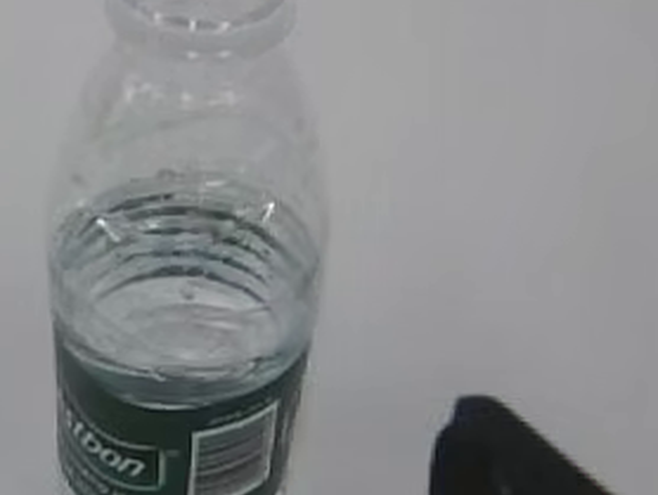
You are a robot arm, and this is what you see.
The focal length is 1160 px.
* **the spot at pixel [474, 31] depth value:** 485 millimeters.
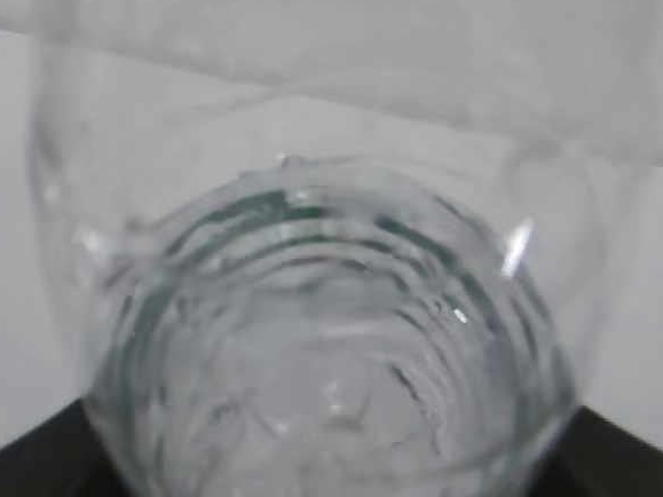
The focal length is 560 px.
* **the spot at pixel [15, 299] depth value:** 279 millimeters.
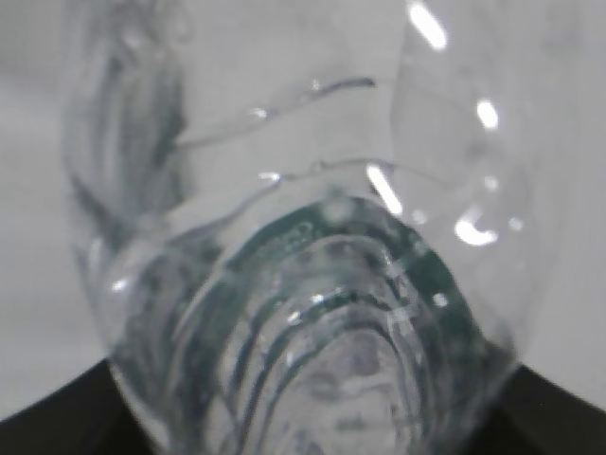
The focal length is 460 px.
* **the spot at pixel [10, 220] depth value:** 217 millimeters.
